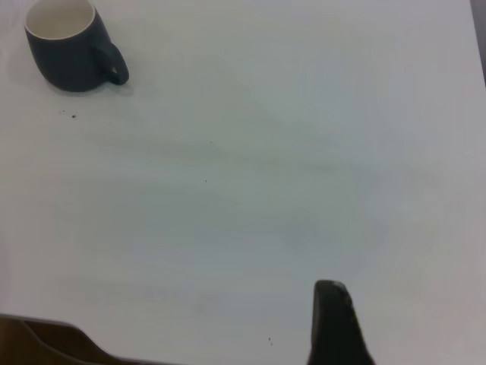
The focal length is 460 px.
The real-world width of the handle at x=110, y=60 is close to 0.028 m.
From the look of it, the handle at x=110, y=60 is 0.543 m from the camera.
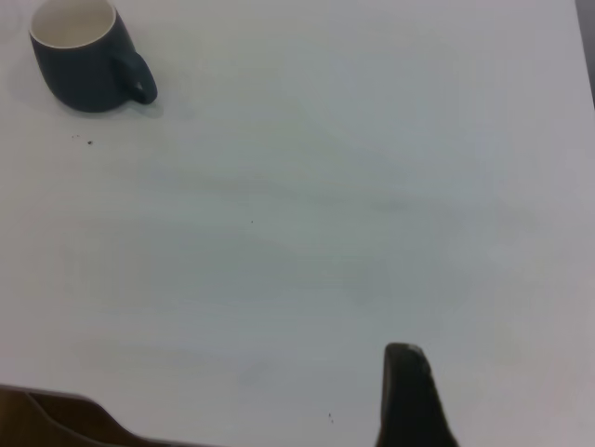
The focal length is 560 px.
From the look of it, the handle at x=137, y=78 is 0.548 m from the camera.
